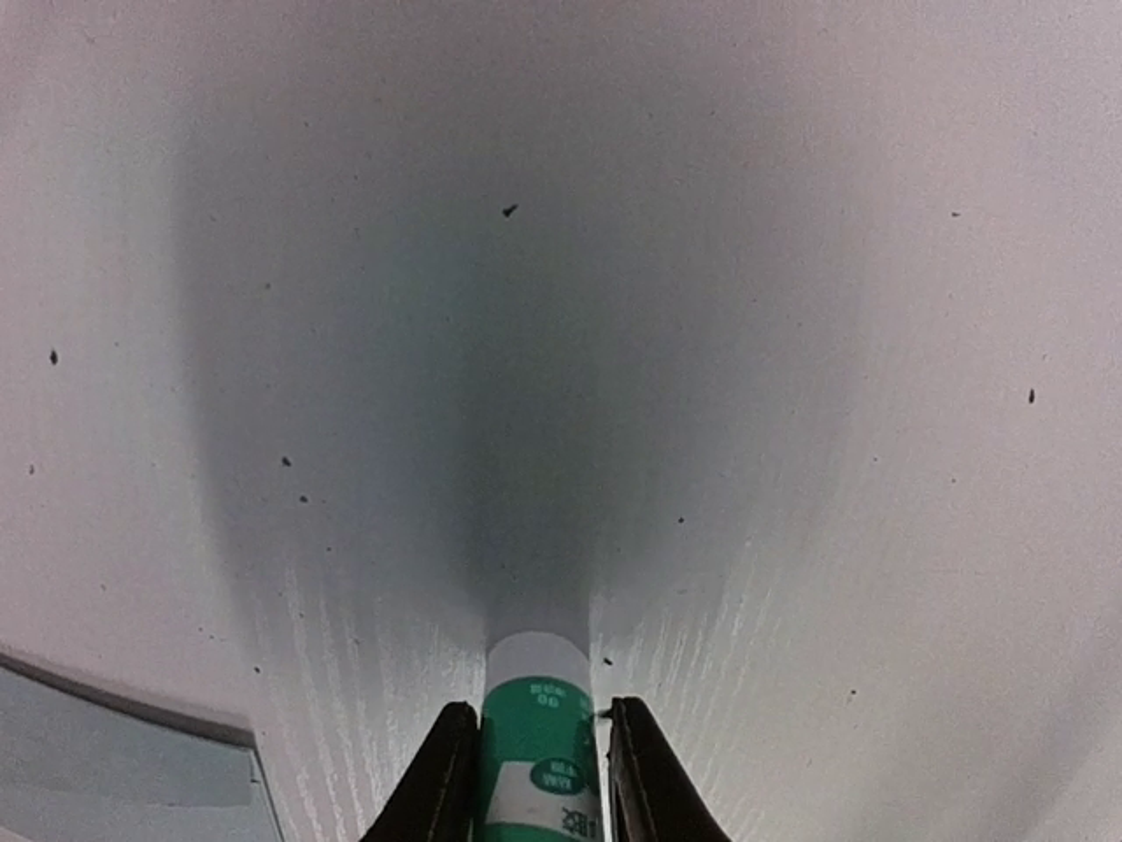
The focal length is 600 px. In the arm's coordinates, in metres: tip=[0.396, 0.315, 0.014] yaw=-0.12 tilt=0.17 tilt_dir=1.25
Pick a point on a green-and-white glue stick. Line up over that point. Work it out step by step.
Green-and-white glue stick: pixel (539, 728)
Going straight down, the gripper lands at: (541, 673)
Offset right in the image ≈ -0.001 m
Offset up in the image ≈ 0.008 m (as if seen from straight overhead; perspective puts the point's pixel below the landing spot)
Image right, in the arm's axes = (cos(yaw), sin(yaw)) = (cos(-0.12), sin(-0.12)) = (0.993, -0.120)
Image up, in the arm's axes = (-sin(yaw), cos(yaw)) = (0.120, 0.993)
Move = offset right × image right + offset up × image up = -0.001 × (0.993, -0.120) + 0.008 × (0.120, 0.993) = (0.000, 0.008) m
New position = tip + move = (0.396, 0.315) + (0.000, 0.008) = (0.396, 0.323) m
Length of the move = √(0.000² + 0.008²) = 0.008 m
Lined up before moving (within 0.02 m)? 0.008 < 0.02, so yes
